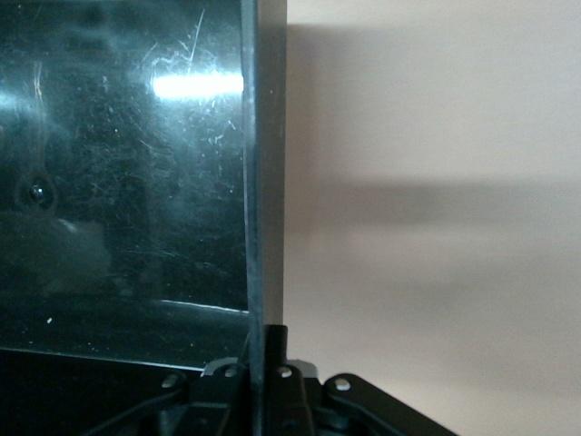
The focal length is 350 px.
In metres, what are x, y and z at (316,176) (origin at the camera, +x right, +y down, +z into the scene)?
(0.016, -0.029, 0.241)

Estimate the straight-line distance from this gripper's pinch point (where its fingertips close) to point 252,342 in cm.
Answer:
5.1

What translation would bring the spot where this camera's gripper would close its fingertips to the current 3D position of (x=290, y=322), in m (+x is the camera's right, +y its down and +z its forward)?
(0.009, 0.020, 0.107)

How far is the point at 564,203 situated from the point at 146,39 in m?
0.267

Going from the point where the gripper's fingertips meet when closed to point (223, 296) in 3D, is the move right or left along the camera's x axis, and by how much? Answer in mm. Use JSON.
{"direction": "left", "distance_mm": 31}

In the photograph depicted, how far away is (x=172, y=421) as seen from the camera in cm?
10.5

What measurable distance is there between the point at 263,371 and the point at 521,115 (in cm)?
21.5

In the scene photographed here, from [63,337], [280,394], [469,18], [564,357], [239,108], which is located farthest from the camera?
[564,357]

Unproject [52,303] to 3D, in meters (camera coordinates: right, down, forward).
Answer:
(-0.157, 0.055, 0.228)

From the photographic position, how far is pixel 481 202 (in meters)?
0.232

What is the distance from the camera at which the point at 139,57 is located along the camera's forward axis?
0.178 metres

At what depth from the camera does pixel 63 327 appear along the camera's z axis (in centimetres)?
22.9

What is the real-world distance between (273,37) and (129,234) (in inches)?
5.86

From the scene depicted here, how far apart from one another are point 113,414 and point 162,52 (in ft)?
0.528

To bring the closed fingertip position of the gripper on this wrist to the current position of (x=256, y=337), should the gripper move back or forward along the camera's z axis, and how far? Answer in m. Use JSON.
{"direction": "back", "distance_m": 0.048}

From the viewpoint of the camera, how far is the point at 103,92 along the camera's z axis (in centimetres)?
18.6

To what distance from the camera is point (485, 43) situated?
209 millimetres

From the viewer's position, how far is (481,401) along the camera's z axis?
26.7 centimetres

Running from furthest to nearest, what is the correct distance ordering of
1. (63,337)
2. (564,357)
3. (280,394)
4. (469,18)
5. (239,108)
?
1. (564,357)
2. (63,337)
3. (469,18)
4. (239,108)
5. (280,394)

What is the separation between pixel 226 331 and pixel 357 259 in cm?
10.2

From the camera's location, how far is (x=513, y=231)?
9.20 inches

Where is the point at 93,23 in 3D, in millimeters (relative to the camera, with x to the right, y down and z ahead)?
(-101, -100, 177)

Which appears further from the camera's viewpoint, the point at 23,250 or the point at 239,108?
the point at 23,250

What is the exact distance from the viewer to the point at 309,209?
247 mm

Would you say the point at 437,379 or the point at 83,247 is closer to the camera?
the point at 83,247

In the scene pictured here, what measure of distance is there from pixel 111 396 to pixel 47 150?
0.475 feet

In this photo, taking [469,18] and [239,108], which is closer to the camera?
[239,108]
